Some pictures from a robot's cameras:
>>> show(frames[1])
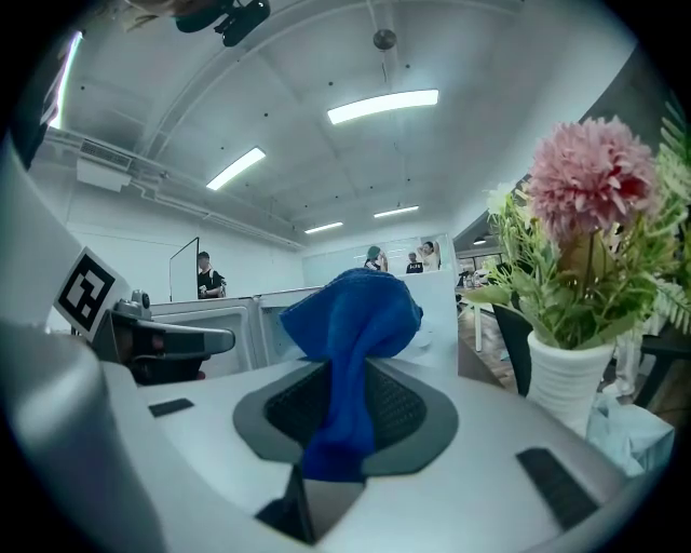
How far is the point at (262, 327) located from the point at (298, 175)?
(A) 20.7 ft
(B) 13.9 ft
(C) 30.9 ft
(B)
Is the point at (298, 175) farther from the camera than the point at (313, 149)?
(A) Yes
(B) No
(A)
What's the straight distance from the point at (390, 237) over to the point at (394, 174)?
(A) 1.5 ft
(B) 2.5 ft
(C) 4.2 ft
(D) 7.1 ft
(D)
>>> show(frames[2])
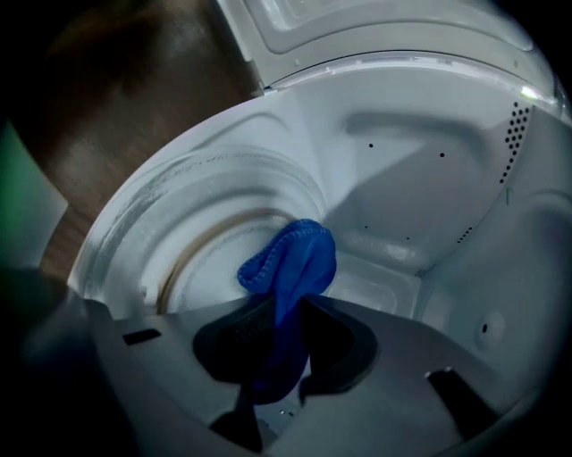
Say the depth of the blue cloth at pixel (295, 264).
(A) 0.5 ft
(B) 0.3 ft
(B)
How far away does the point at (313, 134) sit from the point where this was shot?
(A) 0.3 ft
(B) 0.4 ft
(B)
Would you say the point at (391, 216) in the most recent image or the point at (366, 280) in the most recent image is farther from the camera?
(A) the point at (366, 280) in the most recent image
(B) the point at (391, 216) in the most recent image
(A)
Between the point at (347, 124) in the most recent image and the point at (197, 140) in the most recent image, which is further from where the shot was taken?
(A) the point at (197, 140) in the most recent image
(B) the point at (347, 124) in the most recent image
(B)
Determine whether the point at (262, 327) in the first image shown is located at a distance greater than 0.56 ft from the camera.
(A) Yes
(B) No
(A)
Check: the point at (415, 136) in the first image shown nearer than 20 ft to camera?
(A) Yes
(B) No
(A)
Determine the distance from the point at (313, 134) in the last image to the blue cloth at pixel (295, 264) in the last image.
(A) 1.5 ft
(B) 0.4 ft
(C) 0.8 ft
(B)
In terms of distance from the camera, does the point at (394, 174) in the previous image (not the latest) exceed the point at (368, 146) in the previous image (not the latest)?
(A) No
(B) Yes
(B)
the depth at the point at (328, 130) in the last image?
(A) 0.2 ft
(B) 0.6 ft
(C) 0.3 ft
(C)
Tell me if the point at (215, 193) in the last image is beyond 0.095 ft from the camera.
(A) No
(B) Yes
(B)
